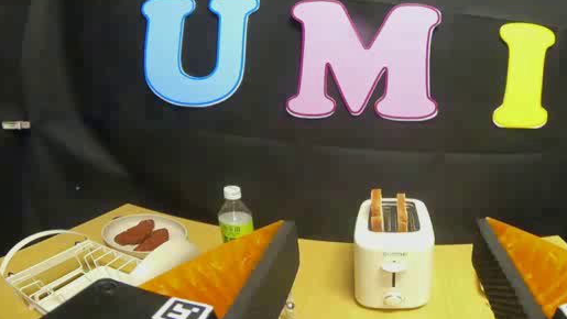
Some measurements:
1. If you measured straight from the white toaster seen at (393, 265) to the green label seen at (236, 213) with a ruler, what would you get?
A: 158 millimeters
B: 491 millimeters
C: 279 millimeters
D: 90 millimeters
C
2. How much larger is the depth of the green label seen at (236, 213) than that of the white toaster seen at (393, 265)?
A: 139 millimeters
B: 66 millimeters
A
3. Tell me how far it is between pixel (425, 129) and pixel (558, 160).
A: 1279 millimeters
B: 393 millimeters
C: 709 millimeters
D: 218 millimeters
B
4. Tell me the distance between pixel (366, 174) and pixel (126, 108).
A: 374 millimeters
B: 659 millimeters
B
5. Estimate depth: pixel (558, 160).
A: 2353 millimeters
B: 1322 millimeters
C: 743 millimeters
C
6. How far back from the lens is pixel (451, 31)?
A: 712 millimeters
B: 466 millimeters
A
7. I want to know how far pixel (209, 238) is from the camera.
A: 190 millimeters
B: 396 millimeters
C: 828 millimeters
C
